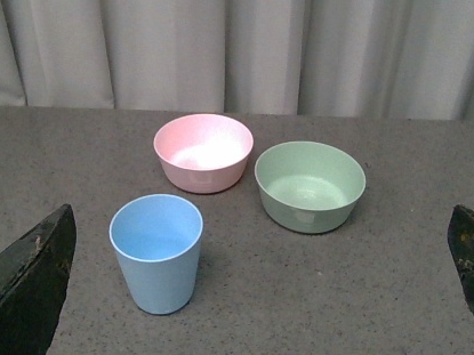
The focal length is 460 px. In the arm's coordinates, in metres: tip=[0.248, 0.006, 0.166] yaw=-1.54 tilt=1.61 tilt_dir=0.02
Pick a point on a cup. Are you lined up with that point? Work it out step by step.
Cup: at (154, 232)
Spot straight below the gripper: below the picture
Error right in the picture ≈ -0.070 m
Error up in the picture ≈ 0.241 m
Picture right, in the arm's axes = (cos(yaw), sin(yaw)) = (cos(-1.54), sin(-1.54)) = (0.031, -1.000)
Picture up, in the arm's axes = (-sin(yaw), cos(yaw)) = (1.000, 0.031)
Move = error right × picture right + error up × picture up = -0.070 × (0.031, -1.000) + 0.241 × (1.000, 0.031) = (0.239, 0.077) m
Goal = tip + move = (0.248, 0.006) + (0.239, 0.077) = (0.487, 0.083) m
Length of the move = √(0.239² + 0.077²) = 0.251 m
Lined up (within 0.02 m)? 0.251 ≥ 0.02, so no
